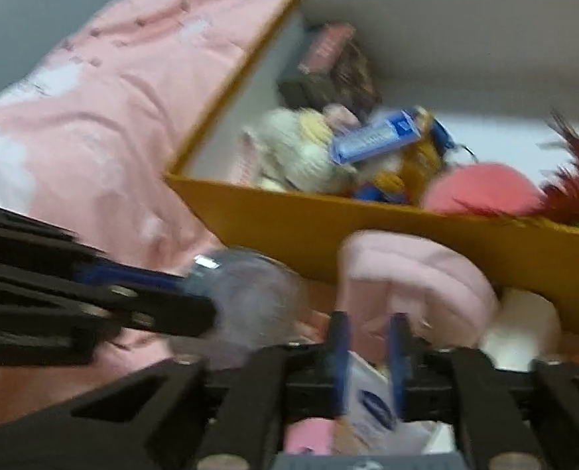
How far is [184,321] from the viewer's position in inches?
7.82

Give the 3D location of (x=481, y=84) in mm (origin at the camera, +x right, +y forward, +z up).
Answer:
(168, 404, 134)

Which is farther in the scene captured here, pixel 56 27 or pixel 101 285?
pixel 56 27

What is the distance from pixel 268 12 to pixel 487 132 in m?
0.291

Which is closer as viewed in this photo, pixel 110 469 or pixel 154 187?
pixel 110 469

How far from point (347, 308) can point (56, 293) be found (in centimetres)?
15.5

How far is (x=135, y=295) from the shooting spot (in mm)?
183

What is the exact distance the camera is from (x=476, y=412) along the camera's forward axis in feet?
0.229

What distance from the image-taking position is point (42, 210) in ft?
1.195

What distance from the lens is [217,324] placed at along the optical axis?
0.212 meters

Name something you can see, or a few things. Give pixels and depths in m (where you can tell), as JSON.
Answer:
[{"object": "white sachet", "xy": [369, 400]}, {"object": "compact", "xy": [253, 291], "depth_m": 0.231}]

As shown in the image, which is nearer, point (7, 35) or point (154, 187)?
point (154, 187)

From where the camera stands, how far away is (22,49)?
1.285m

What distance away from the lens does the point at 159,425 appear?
0.226 ft

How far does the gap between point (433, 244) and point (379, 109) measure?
243 millimetres

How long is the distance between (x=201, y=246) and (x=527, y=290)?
10.75 inches

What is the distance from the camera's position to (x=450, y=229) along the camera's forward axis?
22.8 centimetres

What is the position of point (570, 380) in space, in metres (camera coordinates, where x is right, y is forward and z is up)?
(0.048, 0.075, -0.027)
